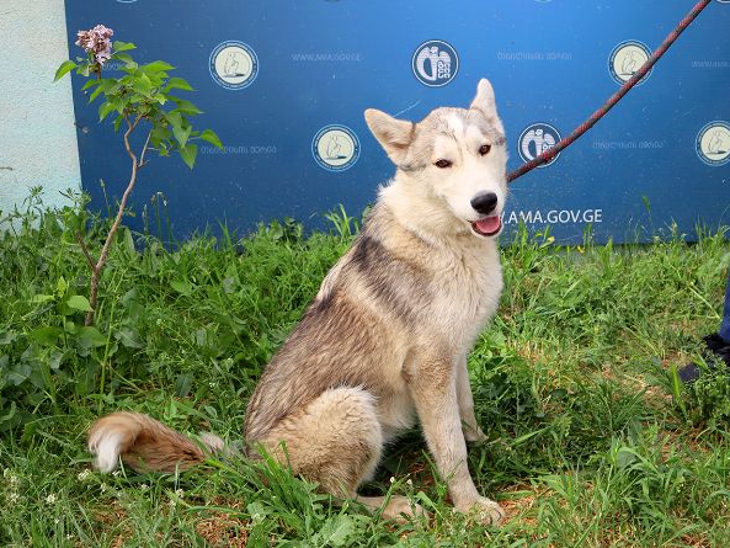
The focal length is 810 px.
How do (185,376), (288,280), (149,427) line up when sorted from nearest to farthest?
1. (149,427)
2. (185,376)
3. (288,280)

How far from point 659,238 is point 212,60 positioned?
2794mm

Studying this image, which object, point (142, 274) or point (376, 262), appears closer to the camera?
point (376, 262)

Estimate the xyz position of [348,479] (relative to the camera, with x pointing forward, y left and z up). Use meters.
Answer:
(2.56, 0.05, -0.65)

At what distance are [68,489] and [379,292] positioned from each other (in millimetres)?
1199

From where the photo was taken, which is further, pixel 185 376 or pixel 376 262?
pixel 185 376

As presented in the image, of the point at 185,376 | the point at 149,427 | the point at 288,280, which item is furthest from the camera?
the point at 288,280

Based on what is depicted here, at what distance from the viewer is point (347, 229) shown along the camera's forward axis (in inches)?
182

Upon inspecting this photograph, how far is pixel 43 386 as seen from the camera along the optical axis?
3.17 metres

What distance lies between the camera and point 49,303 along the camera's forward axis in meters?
3.56

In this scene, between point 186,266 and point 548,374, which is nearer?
point 548,374

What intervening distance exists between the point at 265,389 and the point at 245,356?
76 centimetres

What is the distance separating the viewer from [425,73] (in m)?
4.61

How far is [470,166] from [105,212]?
2.95 meters

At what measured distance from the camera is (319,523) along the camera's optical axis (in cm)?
243

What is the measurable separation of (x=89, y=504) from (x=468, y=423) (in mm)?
1295

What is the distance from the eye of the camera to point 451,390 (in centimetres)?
259

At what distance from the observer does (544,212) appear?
482 centimetres

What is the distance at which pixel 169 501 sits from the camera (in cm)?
264

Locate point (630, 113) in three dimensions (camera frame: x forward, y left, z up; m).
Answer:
(4.67, -1.57, 0.95)

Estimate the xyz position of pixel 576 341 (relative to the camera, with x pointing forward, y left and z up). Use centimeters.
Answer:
(376, -100, -32)

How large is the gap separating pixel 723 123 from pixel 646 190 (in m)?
0.59

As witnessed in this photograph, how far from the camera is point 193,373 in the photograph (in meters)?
3.44
